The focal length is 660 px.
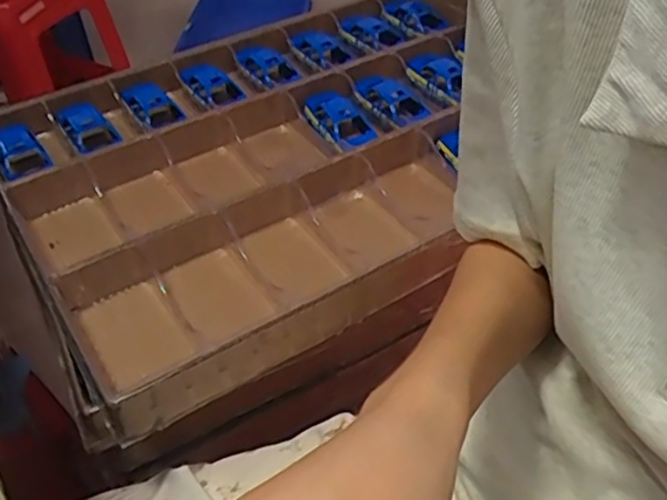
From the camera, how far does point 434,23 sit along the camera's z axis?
38.23 inches

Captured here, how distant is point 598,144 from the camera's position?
27.9 cm

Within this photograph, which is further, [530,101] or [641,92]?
[530,101]

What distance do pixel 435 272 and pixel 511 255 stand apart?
0.25 m

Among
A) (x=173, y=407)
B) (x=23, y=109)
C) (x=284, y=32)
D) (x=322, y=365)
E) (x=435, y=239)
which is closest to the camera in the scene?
(x=173, y=407)

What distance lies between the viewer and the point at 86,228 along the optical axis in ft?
2.30

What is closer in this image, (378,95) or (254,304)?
(254,304)

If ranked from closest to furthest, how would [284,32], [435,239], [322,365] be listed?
[435,239], [322,365], [284,32]

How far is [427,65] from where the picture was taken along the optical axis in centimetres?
86.9

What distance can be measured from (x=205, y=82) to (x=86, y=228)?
10.84 inches

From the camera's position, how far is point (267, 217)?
670 mm

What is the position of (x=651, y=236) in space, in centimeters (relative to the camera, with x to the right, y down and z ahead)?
(13.3, -0.5, 27.6)

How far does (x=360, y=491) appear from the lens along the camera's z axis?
0.667 ft

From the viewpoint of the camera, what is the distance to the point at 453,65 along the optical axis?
33.55 inches

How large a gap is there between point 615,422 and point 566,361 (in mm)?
49

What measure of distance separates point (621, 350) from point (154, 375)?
33.4cm

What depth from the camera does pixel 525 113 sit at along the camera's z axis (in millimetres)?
307

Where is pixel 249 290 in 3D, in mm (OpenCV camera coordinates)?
(-88, 42, 683)

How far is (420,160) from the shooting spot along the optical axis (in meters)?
0.75

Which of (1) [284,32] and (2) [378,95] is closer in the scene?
(2) [378,95]

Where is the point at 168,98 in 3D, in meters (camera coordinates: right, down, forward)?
(-0.214, -0.196, 0.851)

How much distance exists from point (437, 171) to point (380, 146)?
85 millimetres

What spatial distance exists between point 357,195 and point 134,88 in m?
0.33
